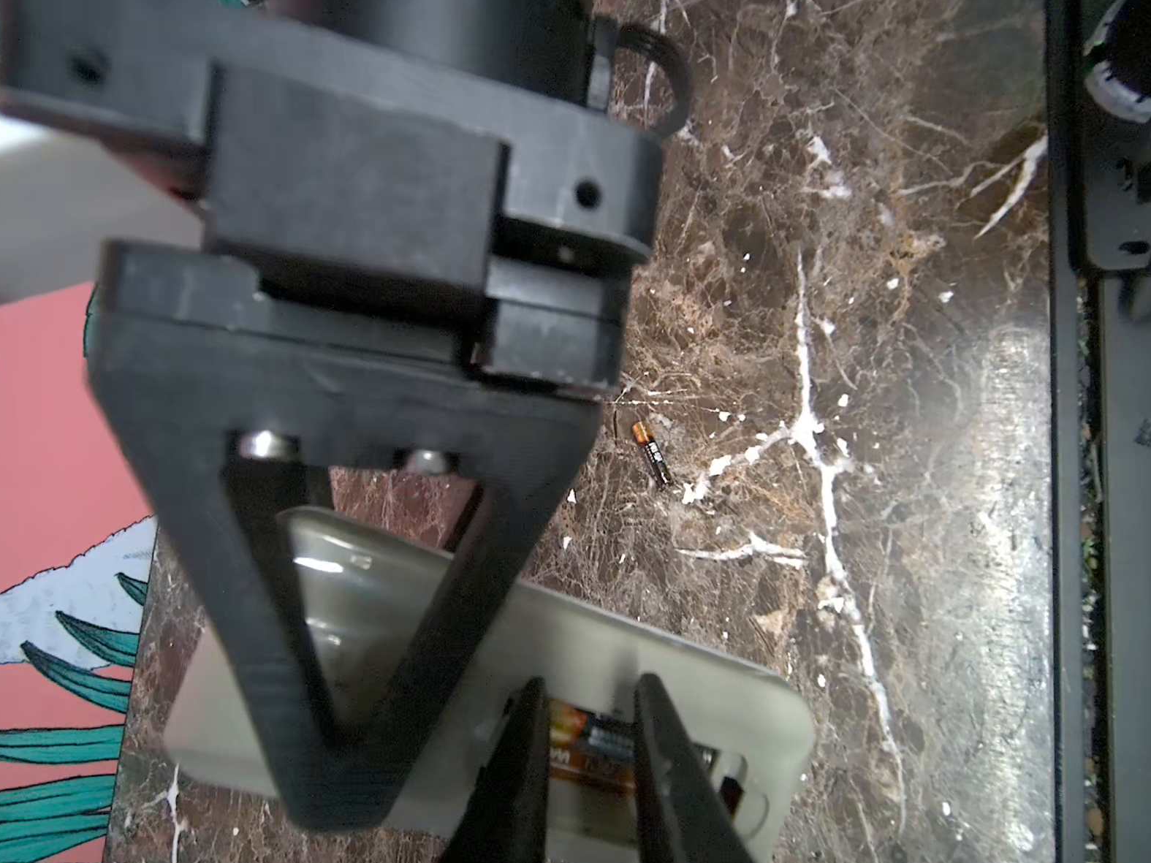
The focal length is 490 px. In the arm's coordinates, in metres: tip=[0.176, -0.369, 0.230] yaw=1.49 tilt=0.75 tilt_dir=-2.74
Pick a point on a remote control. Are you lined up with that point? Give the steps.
Remote control: pixel (586, 627)
Spot straight below the gripper: (593, 697)
Error right in the picture: about -0.002 m
Error up in the picture: about 0.012 m
Picture right, in the arm's axes = (cos(yaw), sin(yaw)) = (cos(1.49), sin(1.49)) = (0.081, 0.997)
Picture up, in the arm's axes = (-sin(yaw), cos(yaw)) = (-0.997, 0.081)
Move = error right * picture right + error up * picture up = -0.002 * (0.081, 0.997) + 0.012 * (-0.997, 0.081) = (-0.012, -0.001) m
Goal = tip + move = (0.176, -0.369) + (-0.012, -0.001) = (0.164, -0.370) m
Distance to move = sqrt((-0.012)^2 + (-0.001)^2) = 0.012 m
Lined up (within 0.02 m)? 0.012 < 0.02, so yes
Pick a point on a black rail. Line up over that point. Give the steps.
Black rail: pixel (1072, 451)
Spot straight below the gripper: (593, 697)
Error right in the picture: about 0.167 m
Error up in the picture: about 0.063 m
Picture right, in the arm's axes = (cos(yaw), sin(yaw)) = (cos(1.49), sin(1.49)) = (0.081, 0.997)
Picture up, in the arm's axes = (-sin(yaw), cos(yaw)) = (-0.997, 0.081)
Move = error right * picture right + error up * picture up = 0.167 * (0.081, 0.997) + 0.063 * (-0.997, 0.081) = (-0.049, 0.172) m
Goal = tip + move = (0.176, -0.369) + (-0.049, 0.172) = (0.127, -0.197) m
Distance to move = sqrt((-0.049)^2 + 0.172^2) = 0.179 m
Lined up before the move (within 0.02 m)? 0.179 >= 0.02, so no
